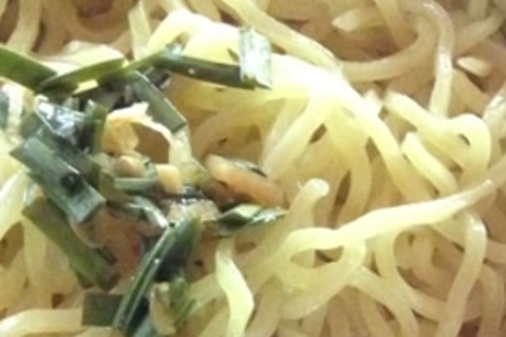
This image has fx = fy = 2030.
- the point at (73,284) observed depth: 0.40 meters
- the green herb garnish observed depth: 0.38 meters
- the point at (214,112) observed depth: 0.40 meters
